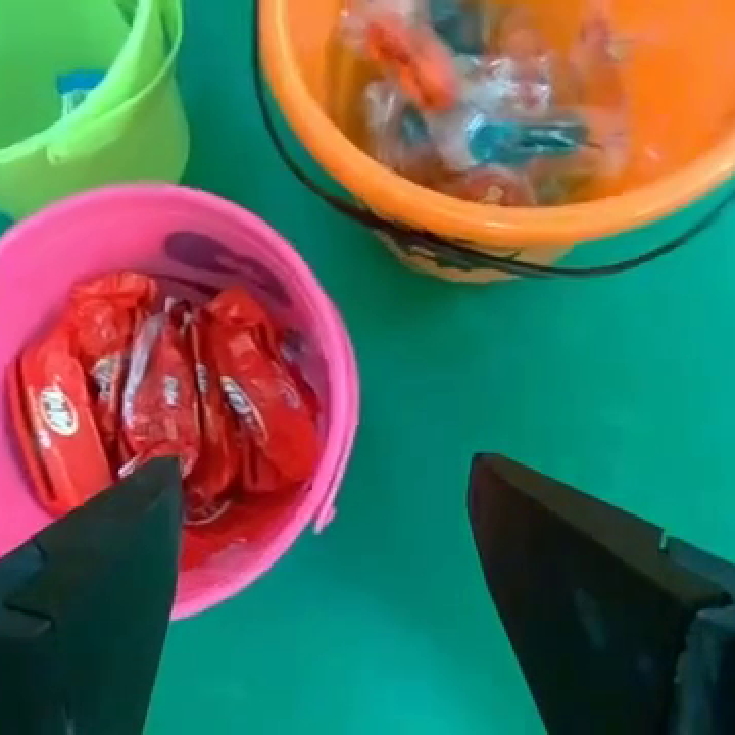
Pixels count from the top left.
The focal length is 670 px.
- which way sideways does the pink bucket near (166, 231) need to go in the picture to line up with the gripper? Answer in JSON.
- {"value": "right"}
- In terms of horizontal position, does the gripper sit left of the red candy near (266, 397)? Answer in JSON.
- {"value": false}
- To reach the red candy in this image, which way should the pink bucket near (166, 231) go vertically? Answer in JSON.
- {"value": "down"}
- In the direction the gripper is pointing, would moving 30 cm take the fingertips beyond the pink bucket near (166, 231)? Answer in JSON.
- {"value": true}
